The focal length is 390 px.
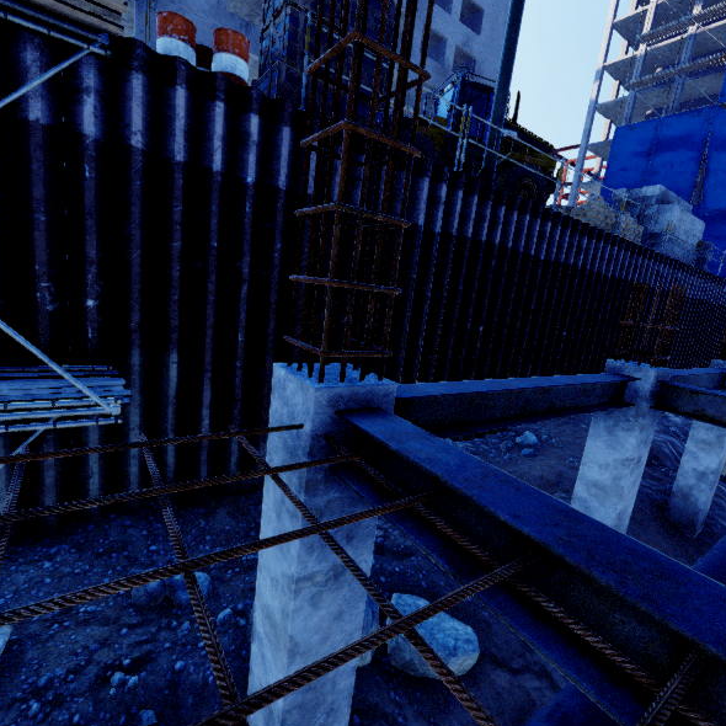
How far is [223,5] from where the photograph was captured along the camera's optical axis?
2533 centimetres

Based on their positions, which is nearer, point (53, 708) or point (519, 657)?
point (53, 708)

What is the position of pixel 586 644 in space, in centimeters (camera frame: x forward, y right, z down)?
(131, 75, 95)

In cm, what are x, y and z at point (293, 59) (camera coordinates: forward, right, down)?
(679, -119, -517)

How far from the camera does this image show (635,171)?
38264mm

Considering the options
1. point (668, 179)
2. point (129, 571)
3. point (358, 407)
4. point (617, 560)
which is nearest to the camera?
point (617, 560)

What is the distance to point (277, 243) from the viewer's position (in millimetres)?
6425

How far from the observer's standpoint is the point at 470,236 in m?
8.89

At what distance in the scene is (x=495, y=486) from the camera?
1.61 m

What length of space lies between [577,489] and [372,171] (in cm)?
638

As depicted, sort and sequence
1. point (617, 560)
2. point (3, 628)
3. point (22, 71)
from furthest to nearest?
point (22, 71) → point (3, 628) → point (617, 560)

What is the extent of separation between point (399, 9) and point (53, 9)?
427 centimetres

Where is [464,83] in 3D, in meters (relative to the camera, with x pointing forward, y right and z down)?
(12.54, 3.20, -8.83)

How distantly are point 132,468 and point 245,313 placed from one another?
114 inches

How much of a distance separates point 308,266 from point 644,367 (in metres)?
5.02

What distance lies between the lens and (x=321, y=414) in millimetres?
2284

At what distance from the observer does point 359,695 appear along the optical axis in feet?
14.0

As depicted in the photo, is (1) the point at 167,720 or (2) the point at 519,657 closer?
(1) the point at 167,720

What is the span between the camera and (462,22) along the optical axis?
130 ft

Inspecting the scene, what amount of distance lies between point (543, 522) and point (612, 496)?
5.23m

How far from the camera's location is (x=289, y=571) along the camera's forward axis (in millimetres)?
2523

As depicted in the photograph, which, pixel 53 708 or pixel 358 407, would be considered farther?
pixel 53 708

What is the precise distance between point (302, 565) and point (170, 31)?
7.37 metres
